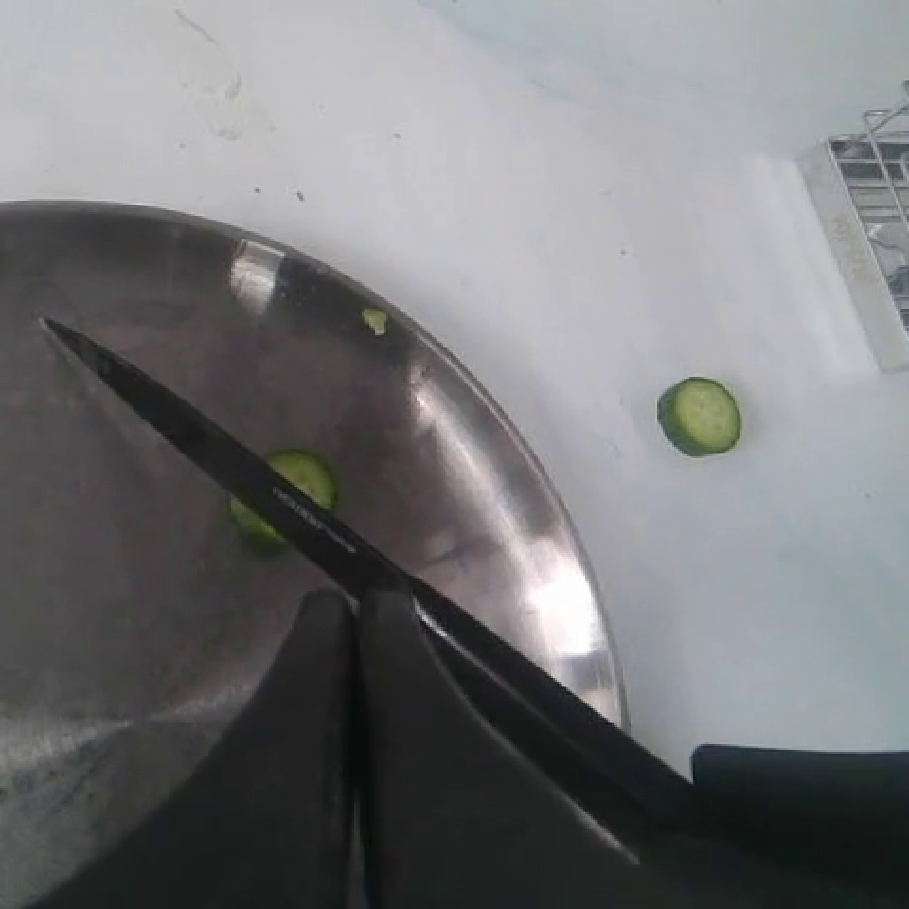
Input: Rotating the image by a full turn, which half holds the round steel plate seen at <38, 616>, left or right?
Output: Left.
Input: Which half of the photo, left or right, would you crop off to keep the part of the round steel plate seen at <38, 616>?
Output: Right.
